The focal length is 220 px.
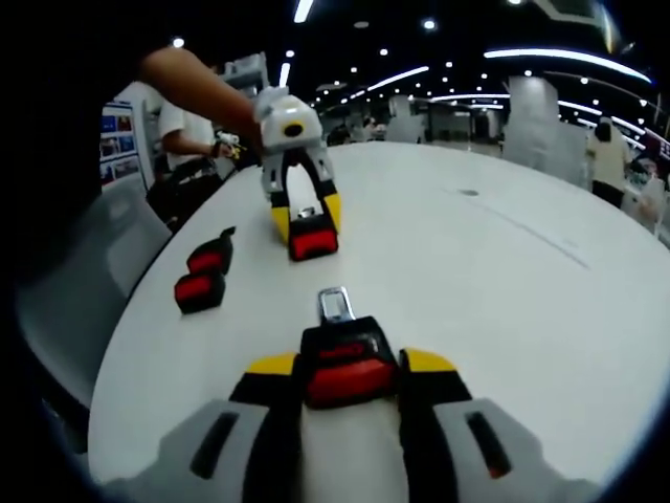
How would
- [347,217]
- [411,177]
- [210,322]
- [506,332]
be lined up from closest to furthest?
1. [506,332]
2. [210,322]
3. [347,217]
4. [411,177]

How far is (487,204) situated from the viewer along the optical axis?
302 mm

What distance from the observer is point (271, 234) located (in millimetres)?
310

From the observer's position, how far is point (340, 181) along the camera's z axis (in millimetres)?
519

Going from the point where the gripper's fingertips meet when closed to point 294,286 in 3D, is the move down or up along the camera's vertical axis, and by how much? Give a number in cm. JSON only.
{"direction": "up", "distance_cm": 3.4}

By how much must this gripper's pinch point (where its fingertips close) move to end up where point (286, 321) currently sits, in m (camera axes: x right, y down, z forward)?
(-0.048, -0.011, 0.039)

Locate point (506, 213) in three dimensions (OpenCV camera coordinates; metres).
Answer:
(0.254, -0.068, 0.270)

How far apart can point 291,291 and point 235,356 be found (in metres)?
0.078

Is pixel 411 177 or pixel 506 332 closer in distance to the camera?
pixel 506 332

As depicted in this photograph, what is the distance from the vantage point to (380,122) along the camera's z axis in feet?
17.159

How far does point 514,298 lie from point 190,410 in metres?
0.261

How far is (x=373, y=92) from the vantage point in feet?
16.080

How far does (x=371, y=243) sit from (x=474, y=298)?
0.422ft

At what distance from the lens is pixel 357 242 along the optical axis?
25.2 centimetres

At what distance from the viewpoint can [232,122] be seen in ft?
0.858

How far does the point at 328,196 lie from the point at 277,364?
215 mm

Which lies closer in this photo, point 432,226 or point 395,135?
point 432,226

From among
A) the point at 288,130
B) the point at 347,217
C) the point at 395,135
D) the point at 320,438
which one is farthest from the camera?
the point at 395,135

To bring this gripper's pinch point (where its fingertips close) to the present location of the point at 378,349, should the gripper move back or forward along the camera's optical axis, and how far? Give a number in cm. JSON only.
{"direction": "back", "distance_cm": 1.8}

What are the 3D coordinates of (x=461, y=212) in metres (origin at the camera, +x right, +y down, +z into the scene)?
(0.174, -0.066, 0.288)

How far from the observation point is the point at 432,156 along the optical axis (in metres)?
0.737

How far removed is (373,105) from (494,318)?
6562 millimetres

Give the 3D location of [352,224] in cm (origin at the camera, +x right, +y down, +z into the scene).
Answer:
(1.3, -4.3, 29.5)

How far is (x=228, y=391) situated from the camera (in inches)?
4.43

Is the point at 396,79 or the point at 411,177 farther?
the point at 396,79

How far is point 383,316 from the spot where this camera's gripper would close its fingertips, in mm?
43

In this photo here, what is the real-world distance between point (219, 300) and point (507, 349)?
0.241 m
